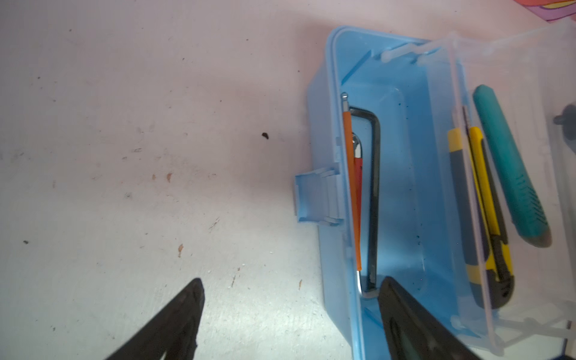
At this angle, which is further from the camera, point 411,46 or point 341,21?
point 341,21

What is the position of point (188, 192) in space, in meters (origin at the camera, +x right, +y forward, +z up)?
(-0.097, 0.192, -0.014)

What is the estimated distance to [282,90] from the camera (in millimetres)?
228

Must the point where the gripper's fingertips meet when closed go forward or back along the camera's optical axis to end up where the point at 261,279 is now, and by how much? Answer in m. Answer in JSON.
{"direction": "forward", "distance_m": 0.108}

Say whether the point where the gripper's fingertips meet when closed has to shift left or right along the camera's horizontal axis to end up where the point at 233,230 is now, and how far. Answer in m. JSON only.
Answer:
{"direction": "left", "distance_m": 0.055}

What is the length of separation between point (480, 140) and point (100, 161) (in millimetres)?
336

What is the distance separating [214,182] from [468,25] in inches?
17.93

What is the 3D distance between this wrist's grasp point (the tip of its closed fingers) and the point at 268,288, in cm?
12.4

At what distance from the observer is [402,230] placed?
25.4 cm

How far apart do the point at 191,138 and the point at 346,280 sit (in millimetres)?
183

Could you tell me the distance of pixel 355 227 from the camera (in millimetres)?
208

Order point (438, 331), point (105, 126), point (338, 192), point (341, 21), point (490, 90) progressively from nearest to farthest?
point (438, 331) → point (338, 192) → point (105, 126) → point (490, 90) → point (341, 21)

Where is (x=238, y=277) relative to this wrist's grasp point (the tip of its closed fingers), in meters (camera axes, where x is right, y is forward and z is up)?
(-0.049, 0.103, -0.041)

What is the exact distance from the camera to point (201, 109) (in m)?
0.202

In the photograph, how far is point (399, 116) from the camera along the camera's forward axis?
0.269 meters

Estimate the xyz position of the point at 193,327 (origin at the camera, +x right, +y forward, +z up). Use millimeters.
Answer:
(-42, 87, -61)

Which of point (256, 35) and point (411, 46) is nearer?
point (411, 46)

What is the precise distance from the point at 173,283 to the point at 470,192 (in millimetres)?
266

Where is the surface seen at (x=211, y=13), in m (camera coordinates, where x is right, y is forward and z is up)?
(-0.084, 0.214, 0.162)

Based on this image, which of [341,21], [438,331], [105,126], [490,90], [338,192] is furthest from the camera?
[341,21]

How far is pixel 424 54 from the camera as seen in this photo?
7.68 inches

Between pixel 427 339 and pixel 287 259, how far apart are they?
0.160 meters

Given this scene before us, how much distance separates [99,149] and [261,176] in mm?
143

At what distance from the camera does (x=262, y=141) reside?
216 millimetres

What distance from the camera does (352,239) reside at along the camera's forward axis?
15.4 cm

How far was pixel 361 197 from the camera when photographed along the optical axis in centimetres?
23.3

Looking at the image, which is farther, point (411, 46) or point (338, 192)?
point (411, 46)
